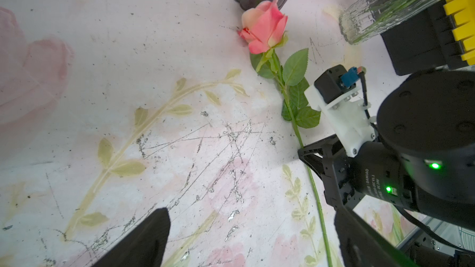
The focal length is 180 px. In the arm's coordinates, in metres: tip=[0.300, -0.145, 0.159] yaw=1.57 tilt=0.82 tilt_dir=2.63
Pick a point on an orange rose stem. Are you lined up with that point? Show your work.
Orange rose stem: pixel (284, 89)
Going straight down, the gripper lands at: (198, 185)
Offset right in the picture ≈ 0.124 m
Offset up in the picture ≈ 0.131 m
Picture right, in the arm's axes = (cos(yaw), sin(yaw)) = (cos(1.57), sin(1.57)) = (0.001, 1.000)
Picture up, in the arm's axes = (-sin(yaw), cos(yaw)) = (-1.000, 0.001)
Move = offset right · picture right + offset up · picture up = 0.124 · (0.001, 1.000) + 0.131 · (-1.000, 0.001) = (-0.131, 0.124) m
Goal = tip + move = (0.300, -0.145) + (-0.131, 0.124) = (0.169, -0.021) m
Distance to move = √((-0.131)² + 0.124²) = 0.180 m
Lined up (within 0.02 m)? 0.180 ≥ 0.02, so no
